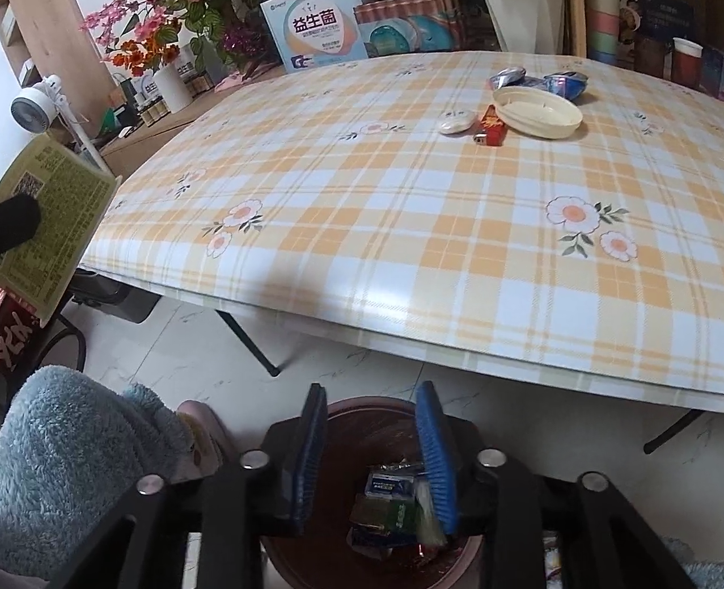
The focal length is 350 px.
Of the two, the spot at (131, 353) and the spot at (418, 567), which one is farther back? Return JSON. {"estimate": "spot at (131, 353)"}
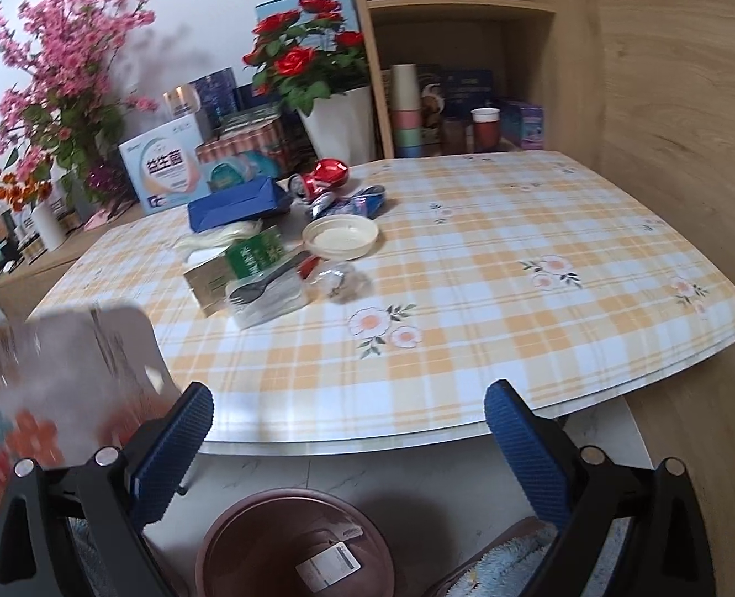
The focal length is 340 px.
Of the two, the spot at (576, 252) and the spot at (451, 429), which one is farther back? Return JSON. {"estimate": "spot at (576, 252)"}
